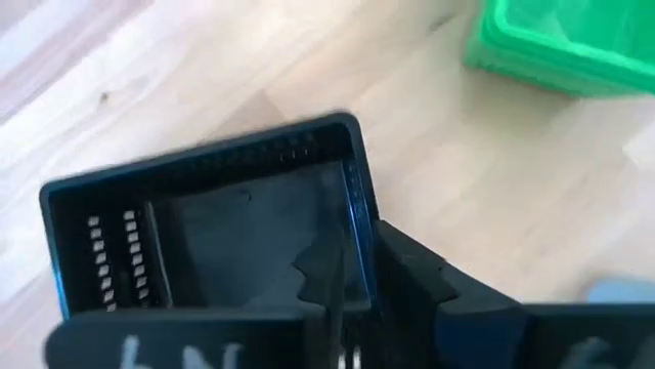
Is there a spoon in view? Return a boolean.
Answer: False
